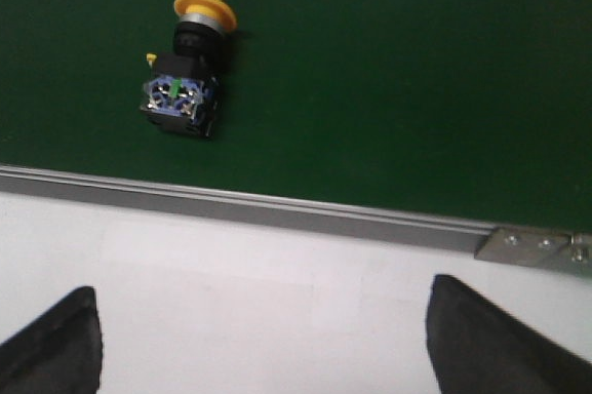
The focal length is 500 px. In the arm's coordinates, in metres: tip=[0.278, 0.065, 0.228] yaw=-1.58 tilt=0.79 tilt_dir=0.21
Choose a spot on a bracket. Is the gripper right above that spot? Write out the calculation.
Bracket: at (536, 246)
Where the gripper would land: (344, 367)
Gap right in the picture ≈ 0.106 m
Gap up in the picture ≈ 0.051 m
Picture right, in the arm's axes = (cos(yaw), sin(yaw)) = (cos(-1.58), sin(-1.58)) = (-0.009, -1.000)
Picture up, in the arm's axes = (-sin(yaw), cos(yaw)) = (1.000, -0.009)
Move = gap right × picture right + gap up × picture up = 0.106 × (-0.009, -1.000) + 0.051 × (1.000, -0.009) = (0.050, -0.106) m
Goal = tip + move = (0.278, 0.065) + (0.050, -0.106) = (0.328, -0.041) m
Length of the move = √(0.050² + (-0.106)²) = 0.117 m
Lined up (within 0.02 m)? 0.117 ≥ 0.02, so no
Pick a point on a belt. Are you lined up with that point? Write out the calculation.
Belt: at (397, 90)
Where the gripper would land: (344, 367)
Gap right in the picture ≈ 0.048 m
Gap up in the picture ≈ 0.138 m
Picture right, in the arm's axes = (cos(yaw), sin(yaw)) = (cos(-1.58), sin(-1.58)) = (-0.009, -1.000)
Picture up, in the arm's axes = (-sin(yaw), cos(yaw)) = (1.000, -0.009)
Move = gap right × picture right + gap up × picture up = 0.048 × (-0.009, -1.000) + 0.138 × (1.000, -0.009) = (0.138, -0.049) m
Goal = tip + move = (0.278, 0.065) + (0.138, -0.049) = (0.416, 0.016) m
Length of the move = √(0.138² + (-0.049)²) = 0.146 m
Lined up (within 0.02 m)? 0.146 ≥ 0.02, so no
